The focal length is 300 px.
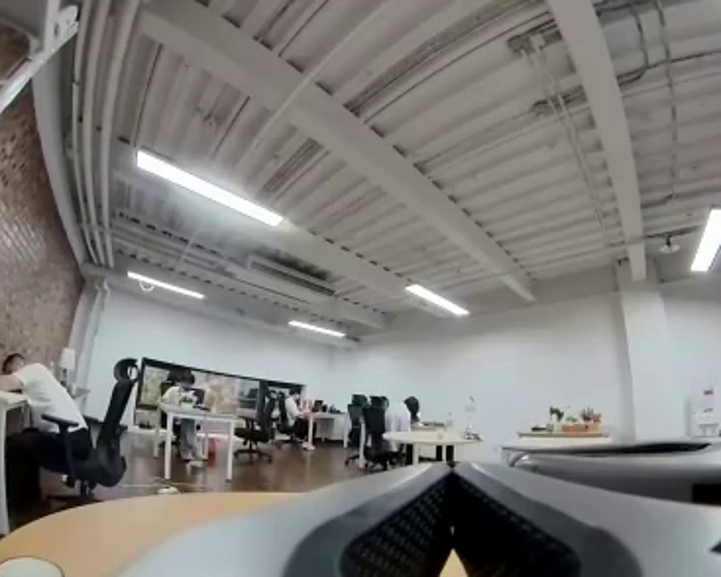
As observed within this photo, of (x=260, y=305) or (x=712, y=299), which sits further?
(x=260, y=305)

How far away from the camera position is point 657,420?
206.4cm

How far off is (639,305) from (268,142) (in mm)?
4339

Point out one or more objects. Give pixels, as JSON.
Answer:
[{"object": "table", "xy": [124, 528]}]

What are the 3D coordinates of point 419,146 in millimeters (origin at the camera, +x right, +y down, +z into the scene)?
(401, -1079, 2107)

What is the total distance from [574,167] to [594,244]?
1.34 meters

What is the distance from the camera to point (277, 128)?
215.6cm

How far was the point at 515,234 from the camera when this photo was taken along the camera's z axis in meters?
2.87

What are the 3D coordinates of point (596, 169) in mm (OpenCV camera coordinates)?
(1815, -1029, 1827)

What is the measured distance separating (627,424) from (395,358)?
146.13 inches

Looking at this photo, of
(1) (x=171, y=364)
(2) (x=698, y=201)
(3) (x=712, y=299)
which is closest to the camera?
(2) (x=698, y=201)

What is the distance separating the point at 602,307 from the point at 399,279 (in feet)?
9.40

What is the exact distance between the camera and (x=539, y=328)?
141.38 inches

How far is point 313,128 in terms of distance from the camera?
70.59 inches

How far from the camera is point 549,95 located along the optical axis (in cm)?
143.8

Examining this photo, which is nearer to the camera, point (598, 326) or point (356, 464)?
point (598, 326)

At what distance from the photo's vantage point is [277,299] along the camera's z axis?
502.9 centimetres

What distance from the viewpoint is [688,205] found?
1.71 m
